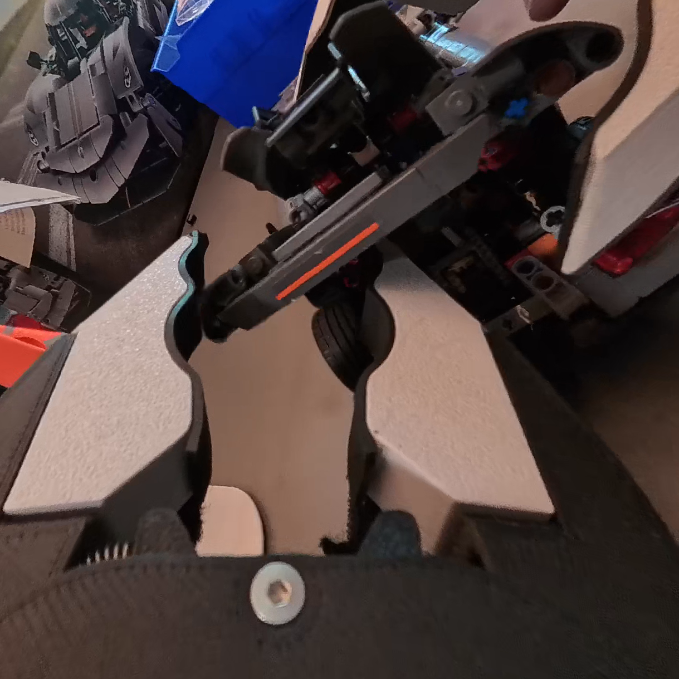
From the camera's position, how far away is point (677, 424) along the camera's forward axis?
0.146 metres

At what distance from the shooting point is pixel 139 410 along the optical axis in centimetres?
7.3

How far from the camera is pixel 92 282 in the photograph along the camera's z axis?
34.5 centimetres

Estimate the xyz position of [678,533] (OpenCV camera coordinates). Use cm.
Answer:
(8.6, 4.8, 13.9)

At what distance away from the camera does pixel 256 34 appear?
337mm

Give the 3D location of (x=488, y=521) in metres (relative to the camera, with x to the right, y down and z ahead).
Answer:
(0.019, 0.023, 0.067)

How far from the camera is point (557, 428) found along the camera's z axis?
80mm

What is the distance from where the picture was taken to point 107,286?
1.162 feet

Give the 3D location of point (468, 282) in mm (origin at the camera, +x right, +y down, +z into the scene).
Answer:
(36, -18, 136)

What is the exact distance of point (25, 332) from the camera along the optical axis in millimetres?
1740

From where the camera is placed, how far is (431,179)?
3.61 inches

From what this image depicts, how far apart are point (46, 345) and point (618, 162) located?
1.814 metres

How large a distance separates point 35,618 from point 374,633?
1.40 inches

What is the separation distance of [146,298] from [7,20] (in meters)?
0.390

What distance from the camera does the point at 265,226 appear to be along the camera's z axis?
324 millimetres
